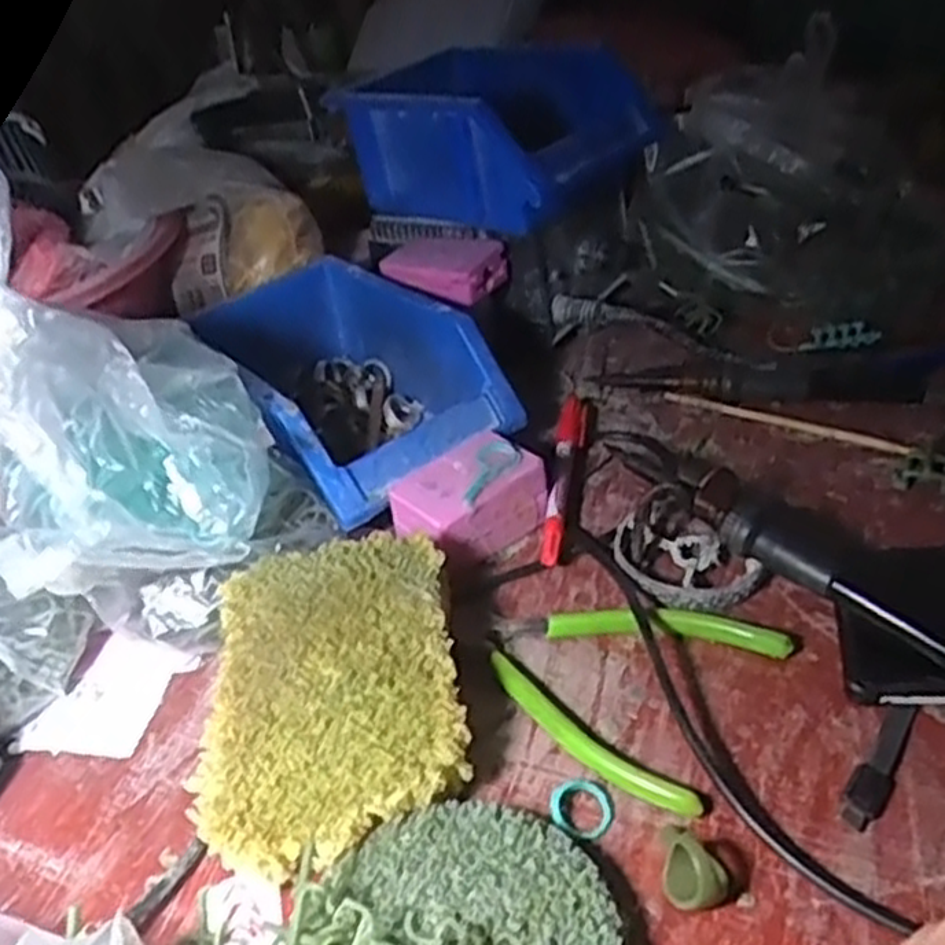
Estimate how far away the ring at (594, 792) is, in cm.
34.6
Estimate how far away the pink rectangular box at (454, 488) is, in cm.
47.2
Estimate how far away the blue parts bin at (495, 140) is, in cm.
60.1
